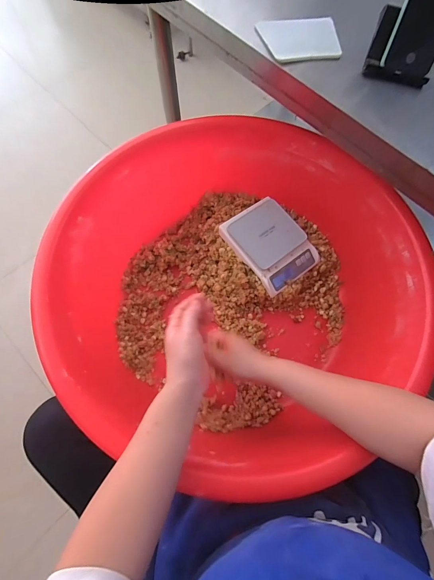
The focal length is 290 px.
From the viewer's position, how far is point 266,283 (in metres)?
0.60

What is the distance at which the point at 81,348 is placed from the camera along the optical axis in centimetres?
45.6

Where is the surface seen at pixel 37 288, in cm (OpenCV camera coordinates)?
(-26.6, -0.2, 43.5)

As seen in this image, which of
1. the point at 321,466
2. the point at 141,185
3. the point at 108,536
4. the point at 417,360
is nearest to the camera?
the point at 108,536

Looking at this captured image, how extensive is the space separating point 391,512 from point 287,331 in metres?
0.33

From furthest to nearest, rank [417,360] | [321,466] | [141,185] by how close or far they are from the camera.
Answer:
1. [141,185]
2. [417,360]
3. [321,466]

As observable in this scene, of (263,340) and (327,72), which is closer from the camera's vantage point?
(327,72)

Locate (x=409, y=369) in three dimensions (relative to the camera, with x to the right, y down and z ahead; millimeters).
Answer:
(286, 118, 436)

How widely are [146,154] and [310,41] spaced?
322 millimetres

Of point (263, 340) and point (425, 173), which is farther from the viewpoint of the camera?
point (263, 340)

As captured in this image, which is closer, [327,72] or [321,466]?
[321,466]

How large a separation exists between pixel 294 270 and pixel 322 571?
49.6 cm

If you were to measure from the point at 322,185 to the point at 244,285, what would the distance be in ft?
0.86

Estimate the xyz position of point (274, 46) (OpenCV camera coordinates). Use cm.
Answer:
(8.9, -37.4, 45.2)

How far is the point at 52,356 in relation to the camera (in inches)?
15.88

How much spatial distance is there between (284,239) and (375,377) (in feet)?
1.03

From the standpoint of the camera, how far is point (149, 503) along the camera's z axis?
0.32m

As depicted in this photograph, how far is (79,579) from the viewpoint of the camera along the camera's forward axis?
0.27 metres

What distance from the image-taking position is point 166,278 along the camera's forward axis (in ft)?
2.12

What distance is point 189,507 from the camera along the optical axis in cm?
41.6

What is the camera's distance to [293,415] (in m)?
0.54

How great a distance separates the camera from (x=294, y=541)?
24.1cm

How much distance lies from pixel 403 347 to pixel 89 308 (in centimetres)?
53.4
